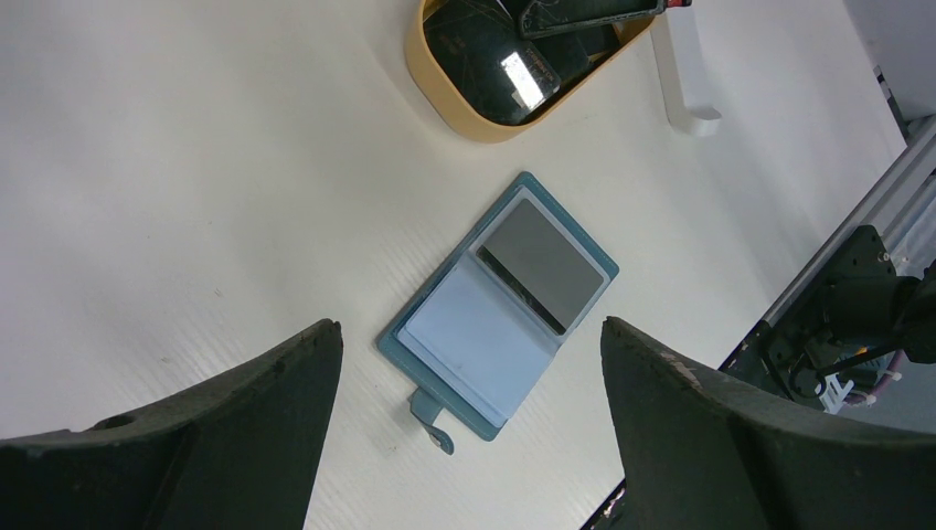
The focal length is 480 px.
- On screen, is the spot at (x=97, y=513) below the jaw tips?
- Yes.
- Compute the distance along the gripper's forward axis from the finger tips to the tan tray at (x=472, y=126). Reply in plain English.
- Still 173 mm.
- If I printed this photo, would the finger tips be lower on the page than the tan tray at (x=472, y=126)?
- Yes.
